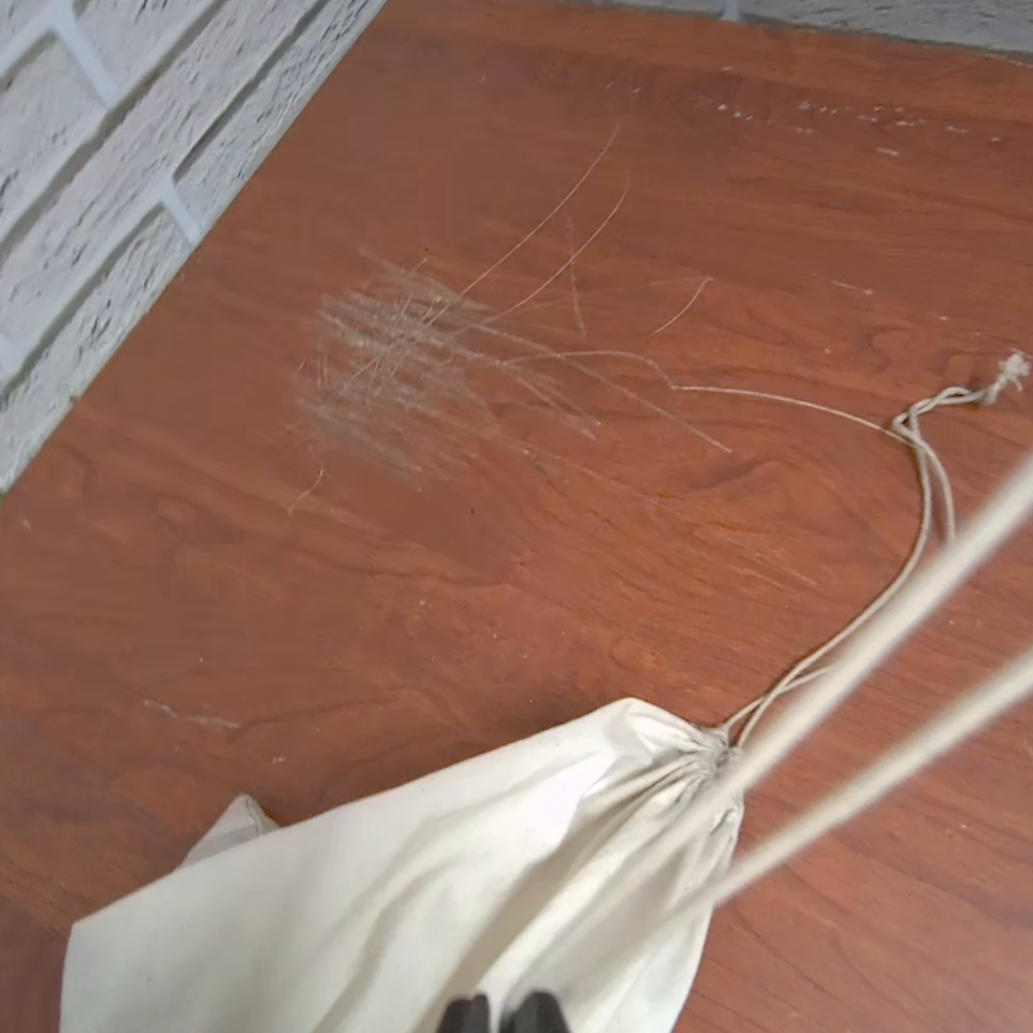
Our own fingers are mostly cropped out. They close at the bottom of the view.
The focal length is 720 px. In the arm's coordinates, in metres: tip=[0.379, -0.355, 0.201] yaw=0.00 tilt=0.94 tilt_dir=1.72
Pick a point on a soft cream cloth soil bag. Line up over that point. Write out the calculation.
Soft cream cloth soil bag: at (438, 928)
Going straight down, the gripper lands at: (505, 1019)
Gap right in the image ≈ -0.052 m
Gap up in the image ≈ 0.020 m
Image right, in the arm's axes = (cos(yaw), sin(yaw)) = (cos(0.00), sin(0.00)) = (1.000, 0.000)
Image up, in the arm's axes = (-sin(yaw), cos(yaw)) = (0.000, 1.000)
Move = gap right × image right + gap up × image up = -0.052 × (1.000, 0.000) + 0.020 × (0.000, 1.000) = (-0.052, 0.020) m
Goal = tip + move = (0.379, -0.355) + (-0.052, 0.020) = (0.327, -0.335) m
Length of the move = √((-0.052)² + 0.020²) = 0.056 m
Lined up before moving (within 0.02 m)? 0.056 ≥ 0.02, so no
